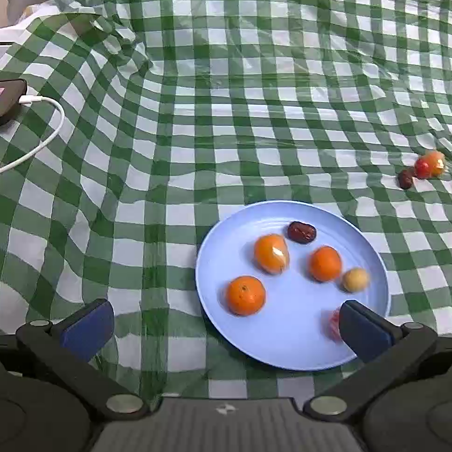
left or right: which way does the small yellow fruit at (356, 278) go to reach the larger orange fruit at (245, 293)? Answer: Left
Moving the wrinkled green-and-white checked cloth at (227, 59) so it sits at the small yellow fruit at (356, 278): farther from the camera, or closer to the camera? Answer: Closer
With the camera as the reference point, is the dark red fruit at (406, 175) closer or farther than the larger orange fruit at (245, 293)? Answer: Farther
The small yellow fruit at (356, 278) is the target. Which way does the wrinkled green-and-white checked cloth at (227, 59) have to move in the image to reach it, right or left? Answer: Right
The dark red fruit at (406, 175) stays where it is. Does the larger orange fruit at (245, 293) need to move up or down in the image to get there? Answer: Up
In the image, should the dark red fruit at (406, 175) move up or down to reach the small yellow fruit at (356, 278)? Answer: Down
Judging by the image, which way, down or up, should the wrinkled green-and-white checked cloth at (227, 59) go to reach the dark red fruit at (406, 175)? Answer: Down
